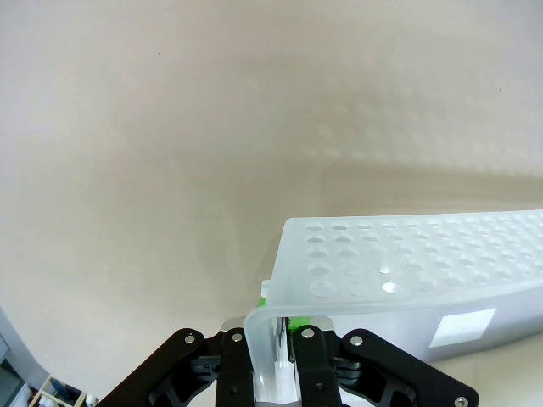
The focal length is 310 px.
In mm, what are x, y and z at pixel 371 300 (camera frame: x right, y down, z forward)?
(32, 30, 92)

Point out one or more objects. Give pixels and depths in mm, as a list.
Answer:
- basket wall [406, 264]: 106 mm

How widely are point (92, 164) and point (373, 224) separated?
6.70 inches

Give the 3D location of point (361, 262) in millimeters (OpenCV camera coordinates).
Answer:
(34, 20, 110)

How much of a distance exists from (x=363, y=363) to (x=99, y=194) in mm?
183

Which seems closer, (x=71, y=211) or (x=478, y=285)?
(x=478, y=285)

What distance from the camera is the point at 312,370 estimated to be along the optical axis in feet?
0.258

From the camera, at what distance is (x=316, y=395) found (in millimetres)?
71

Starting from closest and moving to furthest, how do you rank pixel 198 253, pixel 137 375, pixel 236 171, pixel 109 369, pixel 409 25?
pixel 137 375
pixel 409 25
pixel 236 171
pixel 198 253
pixel 109 369

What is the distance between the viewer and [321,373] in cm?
7.7

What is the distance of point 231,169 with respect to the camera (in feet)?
0.536

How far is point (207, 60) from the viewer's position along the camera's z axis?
0.138 metres

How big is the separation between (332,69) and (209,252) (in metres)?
0.128

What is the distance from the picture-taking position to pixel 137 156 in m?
0.166

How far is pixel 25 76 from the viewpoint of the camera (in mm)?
149

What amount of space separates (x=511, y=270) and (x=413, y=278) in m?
0.045

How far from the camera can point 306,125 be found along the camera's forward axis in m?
0.148

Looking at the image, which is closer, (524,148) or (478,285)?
(478,285)
